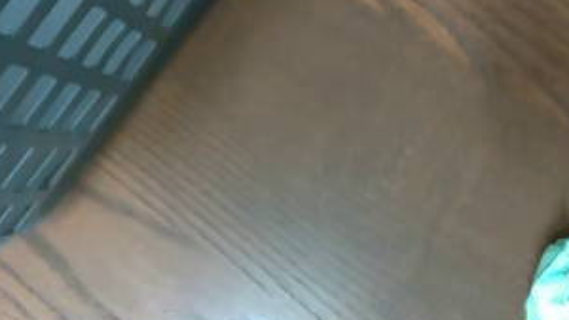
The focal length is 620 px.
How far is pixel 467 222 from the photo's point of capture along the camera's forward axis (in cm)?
35.4

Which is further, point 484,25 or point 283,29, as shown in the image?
point 283,29

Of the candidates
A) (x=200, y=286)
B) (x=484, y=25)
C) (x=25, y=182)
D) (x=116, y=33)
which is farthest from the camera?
(x=200, y=286)

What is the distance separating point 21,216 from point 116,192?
0.180 feet

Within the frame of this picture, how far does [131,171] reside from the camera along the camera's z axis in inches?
15.75

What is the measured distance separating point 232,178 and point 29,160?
11.3 centimetres

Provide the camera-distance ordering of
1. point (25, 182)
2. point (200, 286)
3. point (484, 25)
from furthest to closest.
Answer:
point (200, 286), point (484, 25), point (25, 182)

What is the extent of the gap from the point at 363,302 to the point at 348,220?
49 millimetres

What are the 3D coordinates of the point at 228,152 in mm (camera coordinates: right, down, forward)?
(-33, -5, 388)

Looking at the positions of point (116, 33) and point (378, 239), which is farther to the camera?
point (378, 239)

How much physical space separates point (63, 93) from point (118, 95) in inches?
2.32

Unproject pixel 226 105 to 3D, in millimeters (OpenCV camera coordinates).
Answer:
(-34, -34, 391)

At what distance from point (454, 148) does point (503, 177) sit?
0.111 ft

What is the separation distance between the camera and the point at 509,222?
0.35 m

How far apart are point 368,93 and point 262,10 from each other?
0.09 m

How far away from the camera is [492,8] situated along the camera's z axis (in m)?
0.36

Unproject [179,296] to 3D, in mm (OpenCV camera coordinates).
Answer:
(-63, 83, 388)

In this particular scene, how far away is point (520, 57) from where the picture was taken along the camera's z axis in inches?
13.96

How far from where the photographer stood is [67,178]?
390 mm

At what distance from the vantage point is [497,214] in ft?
1.15

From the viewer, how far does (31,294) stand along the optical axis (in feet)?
1.34

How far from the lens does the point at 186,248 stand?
0.39m
